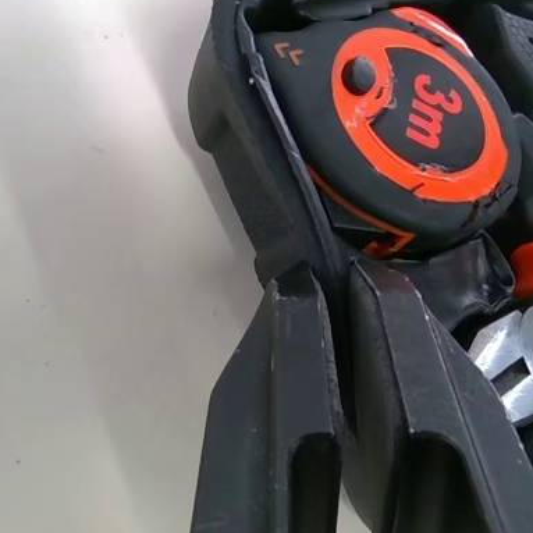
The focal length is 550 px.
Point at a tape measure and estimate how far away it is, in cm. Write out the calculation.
Location: (401, 124)
Opposite edges: (353, 22), (457, 240)
Span in the image = sqrt((457 - 353)^2 + (240 - 22)^2) = 242 px
Actual span ≈ 5.1 cm
Depth = focal length * actual span / span in the image = 550 * 5.1 / 242 = 11.6 cm
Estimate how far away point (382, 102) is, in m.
0.11
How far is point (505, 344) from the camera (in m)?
0.12
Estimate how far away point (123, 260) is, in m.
0.12
